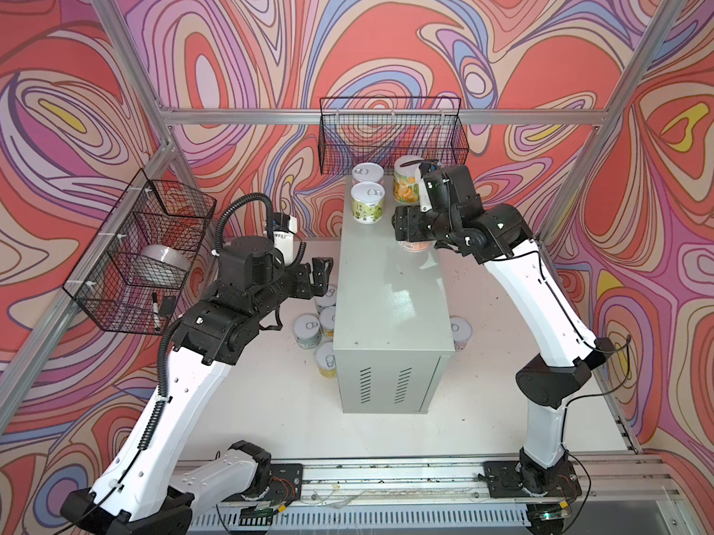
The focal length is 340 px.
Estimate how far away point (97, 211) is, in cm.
71.0
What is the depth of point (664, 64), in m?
0.78
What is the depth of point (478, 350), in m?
0.96
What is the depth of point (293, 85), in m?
0.89
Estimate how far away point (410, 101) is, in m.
0.93
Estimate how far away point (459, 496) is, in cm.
73.5
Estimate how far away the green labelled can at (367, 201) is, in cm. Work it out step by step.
Physical span ≈ 10.0 cm
Endpoints: (367, 179), (367, 223)
Span in pixels = 223 - 179 = 44 px
Depth = focal length · physical span / span in pixels = 340 · 10.0 / 44 = 77.3 cm
